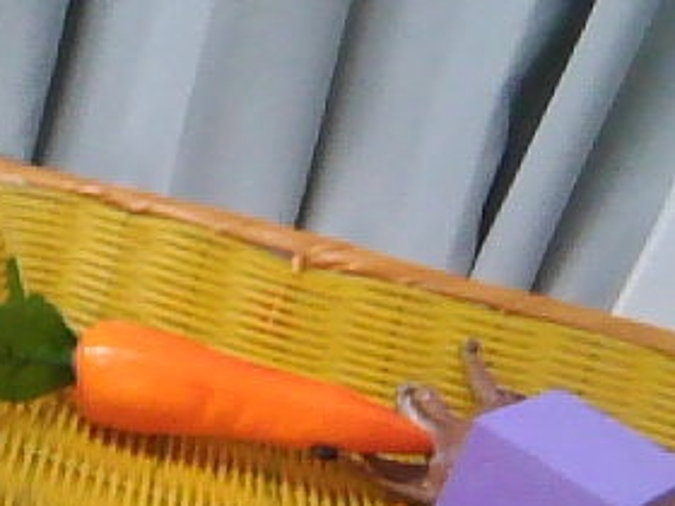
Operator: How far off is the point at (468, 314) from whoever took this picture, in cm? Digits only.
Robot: 53
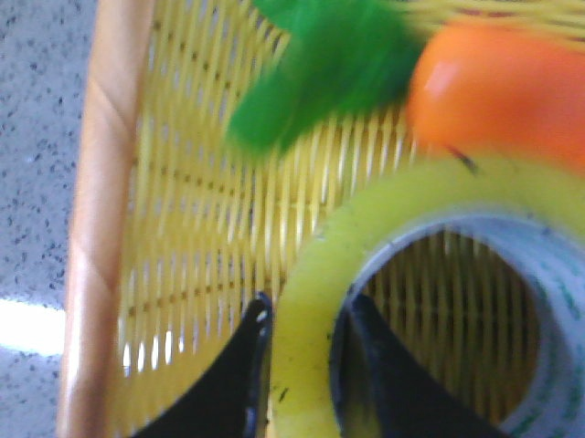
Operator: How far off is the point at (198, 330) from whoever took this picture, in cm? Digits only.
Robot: 15
